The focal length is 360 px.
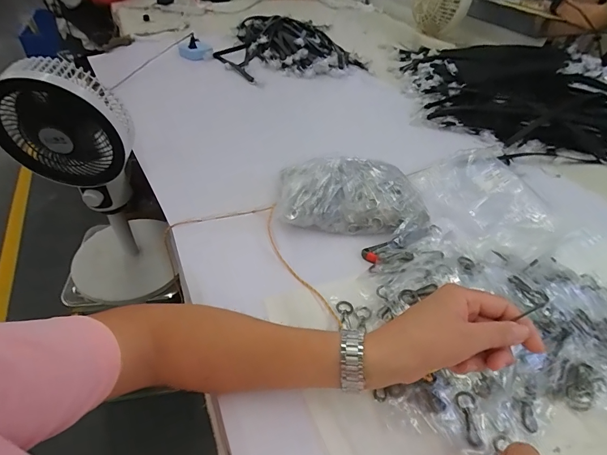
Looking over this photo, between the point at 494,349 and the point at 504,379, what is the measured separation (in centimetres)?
9.3

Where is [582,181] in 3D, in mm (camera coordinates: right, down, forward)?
(573, -94, 779)

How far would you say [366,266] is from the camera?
1.817ft

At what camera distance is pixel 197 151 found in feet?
4.19

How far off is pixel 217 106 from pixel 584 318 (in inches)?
41.58

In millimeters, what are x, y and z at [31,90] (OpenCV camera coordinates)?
(-406, -205, 511)

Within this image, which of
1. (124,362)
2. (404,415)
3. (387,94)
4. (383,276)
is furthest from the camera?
(387,94)

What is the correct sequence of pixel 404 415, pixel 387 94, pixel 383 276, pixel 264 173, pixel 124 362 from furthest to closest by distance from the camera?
pixel 264 173, pixel 387 94, pixel 383 276, pixel 404 415, pixel 124 362

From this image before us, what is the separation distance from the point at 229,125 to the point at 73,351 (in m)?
1.05

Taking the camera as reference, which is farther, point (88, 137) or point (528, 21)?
point (528, 21)

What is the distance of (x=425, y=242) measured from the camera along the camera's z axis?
21.73 inches

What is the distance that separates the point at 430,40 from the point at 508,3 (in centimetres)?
47.3

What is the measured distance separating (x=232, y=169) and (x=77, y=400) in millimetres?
1155

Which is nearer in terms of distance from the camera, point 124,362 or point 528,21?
point 124,362

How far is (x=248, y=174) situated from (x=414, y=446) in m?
1.15

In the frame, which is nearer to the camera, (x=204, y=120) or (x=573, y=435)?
(x=573, y=435)

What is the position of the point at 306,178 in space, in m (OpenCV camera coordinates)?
(0.003, -0.081, 0.593)

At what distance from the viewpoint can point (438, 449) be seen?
0.36 metres

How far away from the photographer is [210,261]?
1.793 feet

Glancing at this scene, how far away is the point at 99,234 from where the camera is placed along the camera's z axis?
3.105 feet

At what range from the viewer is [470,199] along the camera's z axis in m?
0.64

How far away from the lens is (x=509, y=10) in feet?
5.10

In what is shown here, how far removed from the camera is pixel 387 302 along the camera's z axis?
476 millimetres
